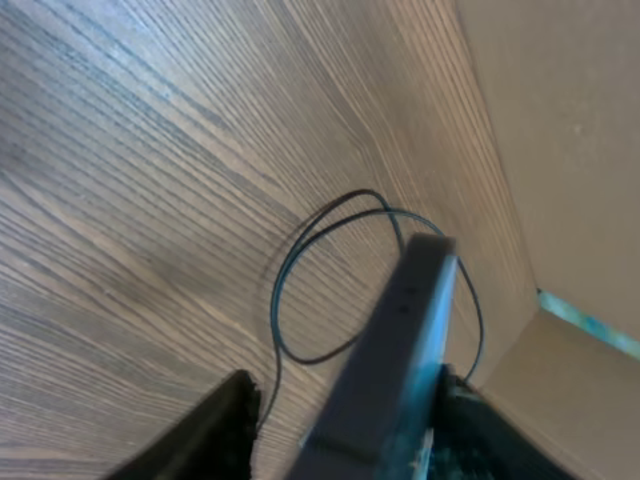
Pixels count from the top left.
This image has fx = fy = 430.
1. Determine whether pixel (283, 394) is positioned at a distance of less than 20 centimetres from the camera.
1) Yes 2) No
2
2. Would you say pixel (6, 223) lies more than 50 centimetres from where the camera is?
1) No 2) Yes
1
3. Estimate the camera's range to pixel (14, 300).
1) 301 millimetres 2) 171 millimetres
1
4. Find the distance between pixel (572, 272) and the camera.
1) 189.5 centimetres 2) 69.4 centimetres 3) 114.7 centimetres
2
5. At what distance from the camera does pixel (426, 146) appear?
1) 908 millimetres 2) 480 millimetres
2
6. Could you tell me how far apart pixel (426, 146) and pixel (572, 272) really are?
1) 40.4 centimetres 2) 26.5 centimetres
1
